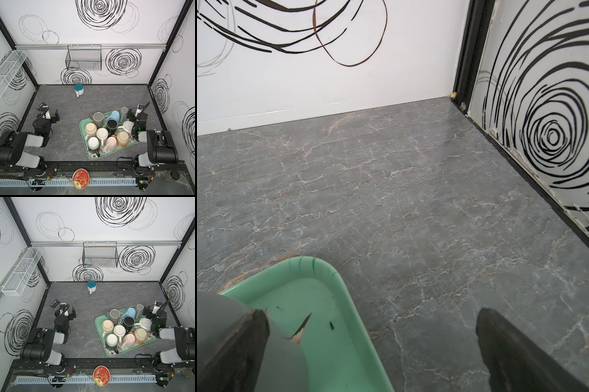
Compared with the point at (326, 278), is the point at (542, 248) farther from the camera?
yes
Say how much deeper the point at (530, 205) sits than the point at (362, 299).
around 74 millimeters
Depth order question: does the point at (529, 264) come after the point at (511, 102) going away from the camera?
no
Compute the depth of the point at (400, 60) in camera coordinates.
around 413 millimeters
